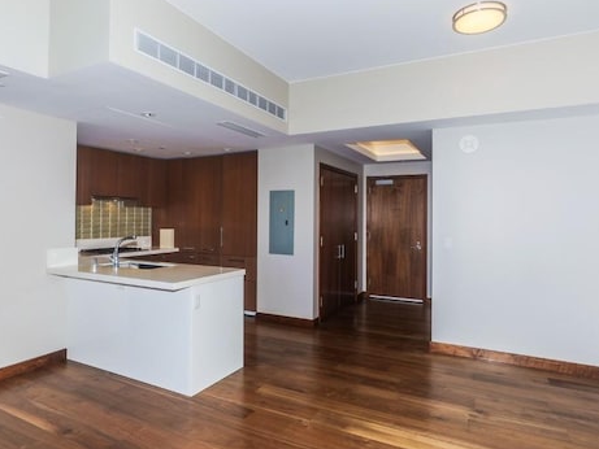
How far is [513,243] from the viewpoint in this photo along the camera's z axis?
395 cm

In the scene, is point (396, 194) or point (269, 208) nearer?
point (269, 208)

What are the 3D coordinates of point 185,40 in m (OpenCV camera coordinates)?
(-0.88, -1.41, 2.82)

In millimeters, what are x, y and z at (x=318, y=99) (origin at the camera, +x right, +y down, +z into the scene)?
(211, -1419, 4230)

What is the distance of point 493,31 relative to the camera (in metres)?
3.17

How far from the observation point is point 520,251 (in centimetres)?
393

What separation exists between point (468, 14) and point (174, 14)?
7.07ft

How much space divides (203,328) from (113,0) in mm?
2515

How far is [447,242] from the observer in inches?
166

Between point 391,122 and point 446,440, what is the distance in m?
2.78

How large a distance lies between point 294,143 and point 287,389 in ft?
10.1

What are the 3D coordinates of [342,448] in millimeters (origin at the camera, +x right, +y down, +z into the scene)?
(264, 1411, 2475)

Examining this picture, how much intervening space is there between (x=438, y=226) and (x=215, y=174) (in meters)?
3.46

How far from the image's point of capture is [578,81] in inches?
128

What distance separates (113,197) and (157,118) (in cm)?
242

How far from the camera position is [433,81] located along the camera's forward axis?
3693mm

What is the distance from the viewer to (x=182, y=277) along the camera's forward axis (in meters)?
3.30

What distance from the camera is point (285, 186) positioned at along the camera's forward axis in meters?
5.34

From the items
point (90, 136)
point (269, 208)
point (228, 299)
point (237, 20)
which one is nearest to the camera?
point (237, 20)

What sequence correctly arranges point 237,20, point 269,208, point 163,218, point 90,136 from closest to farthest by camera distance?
1. point 237,20
2. point 90,136
3. point 269,208
4. point 163,218

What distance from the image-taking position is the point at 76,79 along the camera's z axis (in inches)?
103

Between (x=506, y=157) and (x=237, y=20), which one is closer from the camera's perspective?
(x=237, y=20)

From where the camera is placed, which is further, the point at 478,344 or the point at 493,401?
the point at 478,344
